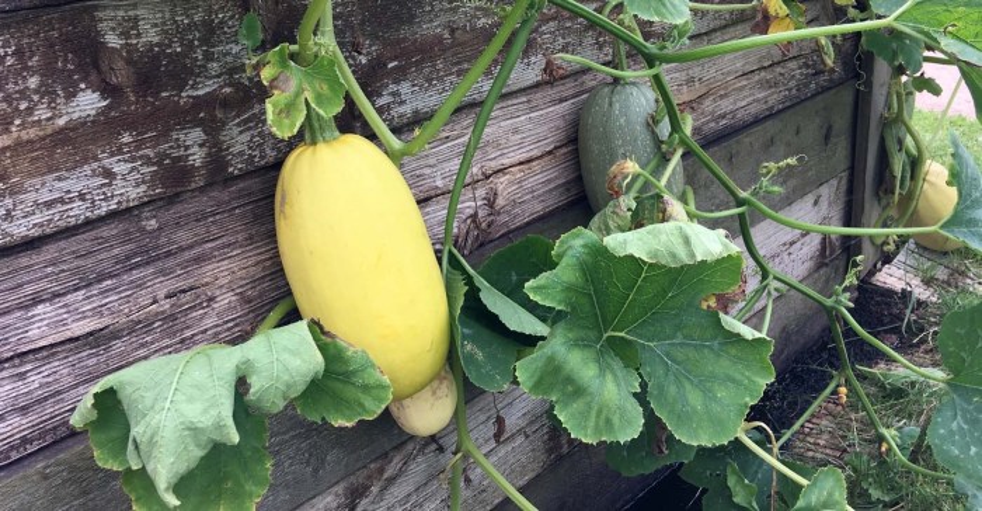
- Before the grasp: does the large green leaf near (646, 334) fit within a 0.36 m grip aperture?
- Yes.
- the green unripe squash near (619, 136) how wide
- 0.12 m.
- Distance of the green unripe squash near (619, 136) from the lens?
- 1.52 m.
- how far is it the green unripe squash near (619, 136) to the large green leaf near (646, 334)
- 0.32 m.
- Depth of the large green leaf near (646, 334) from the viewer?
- 1.28 m.
